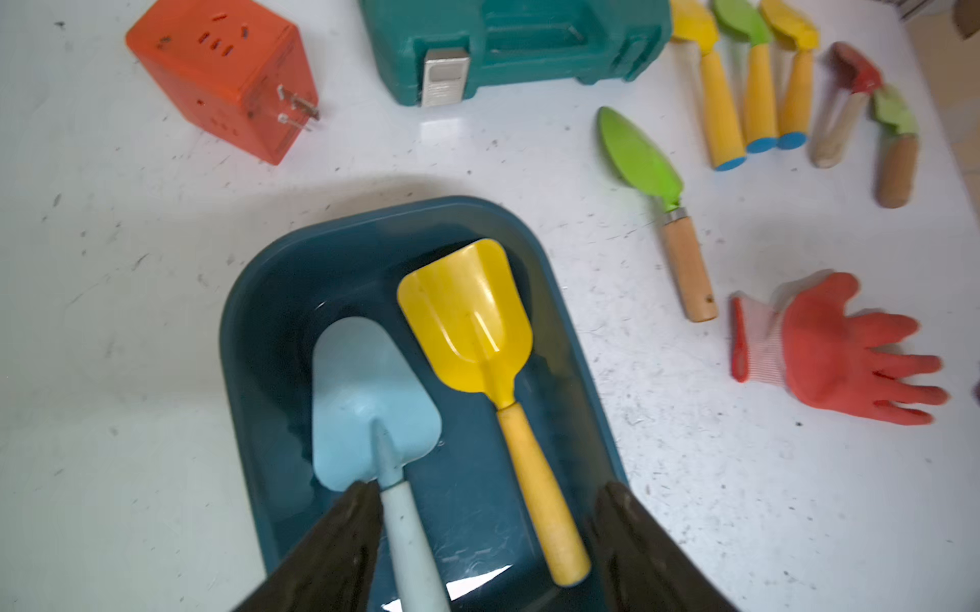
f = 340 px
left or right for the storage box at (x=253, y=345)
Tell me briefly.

The storage box? left.

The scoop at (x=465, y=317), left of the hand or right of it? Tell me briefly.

Easy: left.

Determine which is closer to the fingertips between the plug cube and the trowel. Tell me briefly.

The trowel sits closer.

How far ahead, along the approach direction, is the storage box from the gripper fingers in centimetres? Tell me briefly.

The storage box is 8.2 cm ahead.

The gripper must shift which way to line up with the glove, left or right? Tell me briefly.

Right, judging by the image.

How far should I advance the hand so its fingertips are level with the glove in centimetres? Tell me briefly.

19.0 cm ahead.

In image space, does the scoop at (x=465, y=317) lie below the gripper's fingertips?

No.

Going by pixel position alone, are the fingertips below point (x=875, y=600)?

No.

